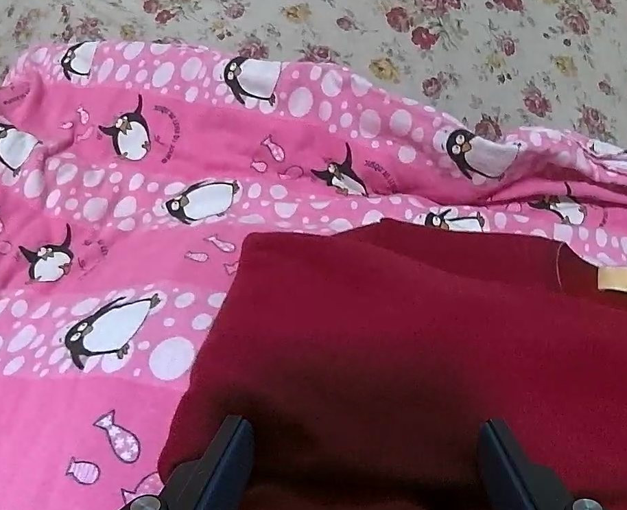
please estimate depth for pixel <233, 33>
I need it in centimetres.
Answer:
It's 36.6 cm away.
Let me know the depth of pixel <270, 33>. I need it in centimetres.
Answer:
Its depth is about 36.3 cm.
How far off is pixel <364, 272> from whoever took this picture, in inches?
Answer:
The depth is 7.3 in.
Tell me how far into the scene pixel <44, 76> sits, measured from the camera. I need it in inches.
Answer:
The depth is 13.4 in.
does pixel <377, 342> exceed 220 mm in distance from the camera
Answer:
no
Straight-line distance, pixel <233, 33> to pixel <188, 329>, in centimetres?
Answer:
It comes to 30.6 cm.
